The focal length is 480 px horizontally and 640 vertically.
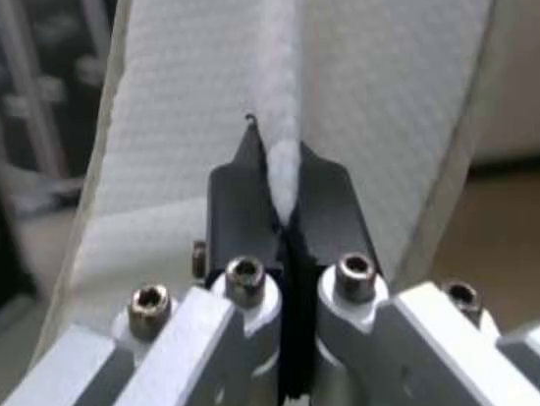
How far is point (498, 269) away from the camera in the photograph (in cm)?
116.1

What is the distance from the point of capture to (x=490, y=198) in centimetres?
146.2

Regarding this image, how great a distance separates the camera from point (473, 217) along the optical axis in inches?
55.11

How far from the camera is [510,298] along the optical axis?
106.7cm

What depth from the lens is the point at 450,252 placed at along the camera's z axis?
1.28 meters

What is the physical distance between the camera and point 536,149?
1493 millimetres
